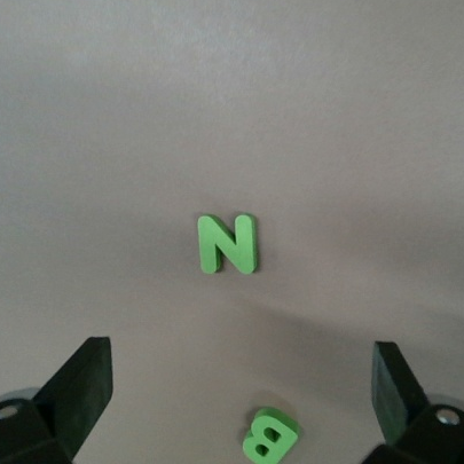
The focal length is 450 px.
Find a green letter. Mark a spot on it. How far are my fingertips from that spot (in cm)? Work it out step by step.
Where the fingertips would meet: at (242, 361), depth ≈ 16.4 cm
Green letter: at (217, 241), depth ≈ 23.8 cm
Ahead = object depth − fingertip depth = 23.8 − 16.4 = 7.4 cm
Right of the fingertips ≈ -1.8 cm
Down from the fingertips ≈ -3.7 cm
Total distance = √(ahead² + right² + down²) = √(7.4² + (-1.8)² + (-3.7)²) = 8.5 cm
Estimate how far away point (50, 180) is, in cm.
25.8
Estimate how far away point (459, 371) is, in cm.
23.3
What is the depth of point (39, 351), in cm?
27.6
